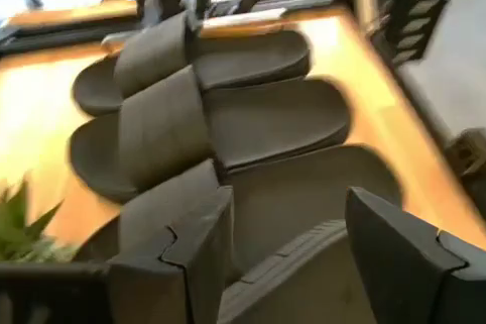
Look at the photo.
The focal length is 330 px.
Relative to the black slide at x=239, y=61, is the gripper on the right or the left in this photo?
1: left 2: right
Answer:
2
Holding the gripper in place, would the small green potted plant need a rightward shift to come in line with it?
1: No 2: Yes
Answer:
2
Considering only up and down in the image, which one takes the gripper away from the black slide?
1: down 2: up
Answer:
1
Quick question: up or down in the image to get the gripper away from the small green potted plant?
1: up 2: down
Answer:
1
